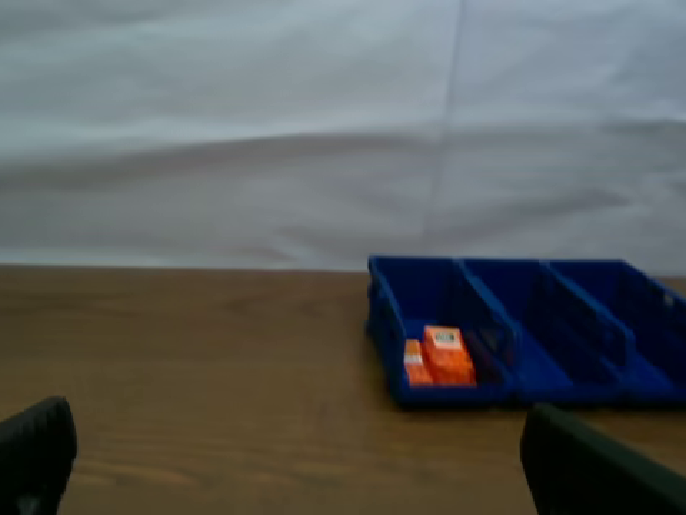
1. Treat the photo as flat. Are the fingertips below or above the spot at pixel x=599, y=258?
below
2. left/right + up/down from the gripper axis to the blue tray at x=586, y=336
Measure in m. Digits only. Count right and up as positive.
[0.262, -0.186]
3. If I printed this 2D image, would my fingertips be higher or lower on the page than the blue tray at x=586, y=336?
lower
